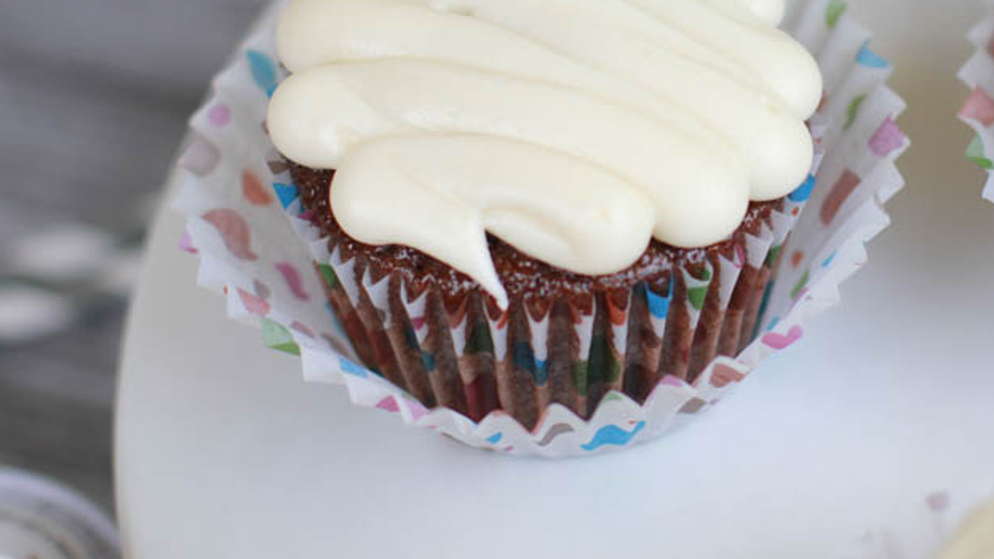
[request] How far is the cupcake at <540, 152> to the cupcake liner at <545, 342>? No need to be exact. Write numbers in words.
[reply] one inch
